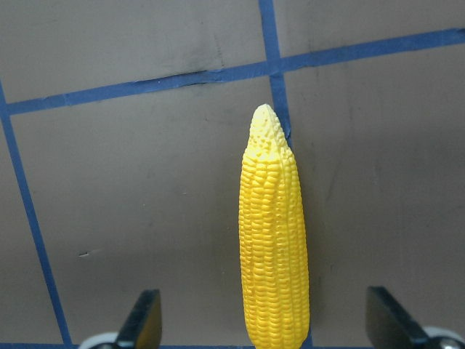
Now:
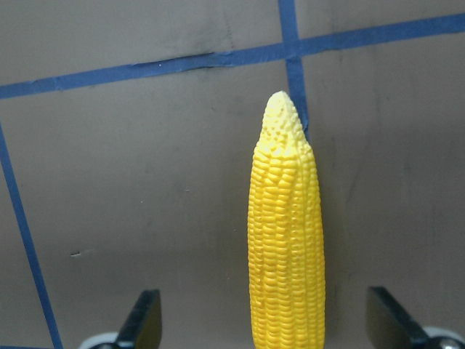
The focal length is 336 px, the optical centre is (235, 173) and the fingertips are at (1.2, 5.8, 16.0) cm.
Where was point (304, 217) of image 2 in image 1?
[287, 213]
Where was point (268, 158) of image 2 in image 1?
[255, 163]
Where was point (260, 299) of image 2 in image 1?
[250, 288]
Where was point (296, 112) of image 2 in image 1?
[279, 122]
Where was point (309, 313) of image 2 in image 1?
[294, 298]
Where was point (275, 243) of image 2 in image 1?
[262, 236]
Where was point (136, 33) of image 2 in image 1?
[138, 54]
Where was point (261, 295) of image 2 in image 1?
[252, 284]
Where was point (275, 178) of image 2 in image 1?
[261, 180]
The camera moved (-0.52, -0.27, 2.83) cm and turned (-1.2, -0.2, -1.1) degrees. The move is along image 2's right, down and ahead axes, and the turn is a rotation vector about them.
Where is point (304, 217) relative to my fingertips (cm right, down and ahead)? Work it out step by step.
Same point in image 1: (287, 213)
Lens distortion: small
Corrected for the turn = (287, 213) rotated by (1.2, 0.2, 1.1) degrees = (287, 207)
Parallax in x = 287 - 304 = -17 px
Pixels from centre = 287 - 235 = 52 px
Depth = (focal length * move right - pixels from centre * move ahead) / parallax = (336 * (-0.52) - 52 * 2.83) / (-17) = (-174.72 - 147.16) / (-17) = -321.88 / (-17) = 18.9 cm
Right of the camera = (x - centre x) * depth / focal length = (304 - 235) * 18.9 / 336 = 3.9 cm
Down from the camera = (y - centre y) * depth / focal length = (217 - 173) * 18.9 / 336 = 2.5 cm
From the fingertips = (right, down, depth) - fingertips = (3.9, 2.5, 18.9) - (1.2, 5.8, 16.0) = (2.7, -3.3, 2.9) cm
Would the fingertips close on that exact spot? no
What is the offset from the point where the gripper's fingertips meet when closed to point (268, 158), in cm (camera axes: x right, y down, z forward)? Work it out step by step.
Same point in image 1: (255, 163)
Lens distortion: small, but the parallax is too slight for a reliable depth
Depth by eye ~ 19.6 cm
Right of the camera = (x - centre x) * depth / focal length = (268 - 235) * 19.6 / 336 = 1.9 cm
Down from the camera = (y - centre y) * depth / focal length = (158 - 173) * 19.6 / 336 = -0.9 cm
From the fingertips = (right, down, depth) - fingertips = (1.9, -0.9, 19.6) - (1.2, 5.8, 16.0) = (0.7, -6.7, 3.6) cm
Would the fingertips close on that exact spot? no
